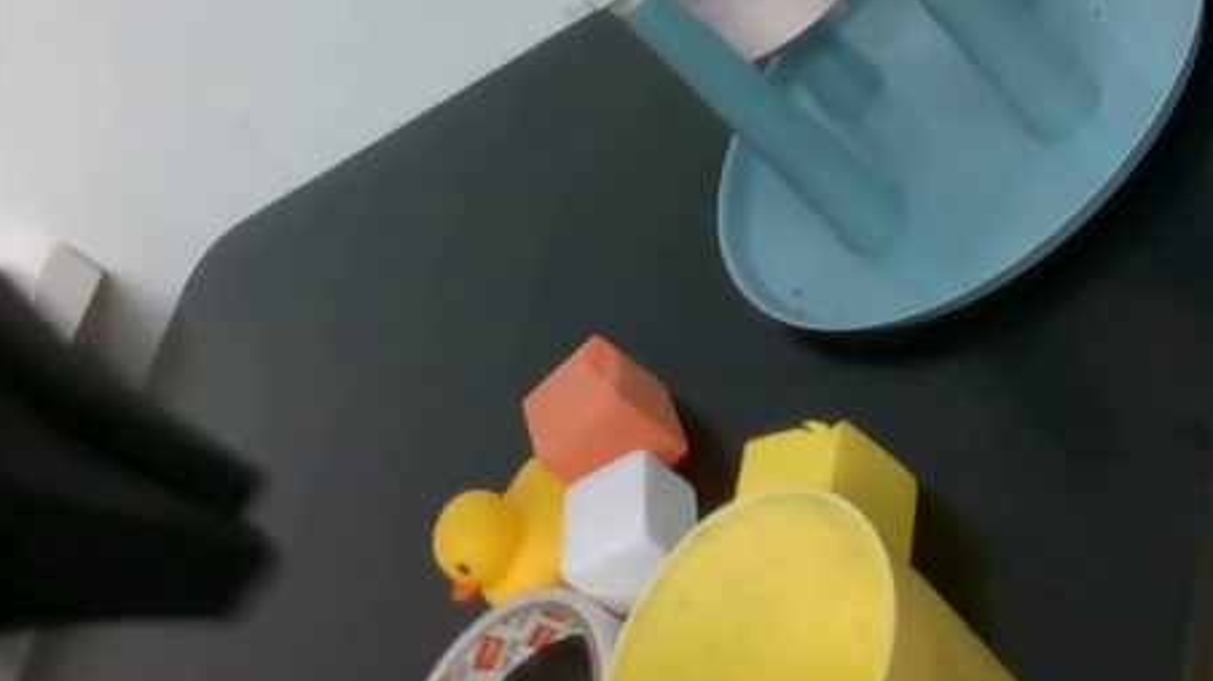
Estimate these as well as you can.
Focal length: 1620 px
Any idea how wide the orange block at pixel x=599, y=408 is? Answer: 0.043 m.
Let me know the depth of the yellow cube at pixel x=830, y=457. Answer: 0.393 m.
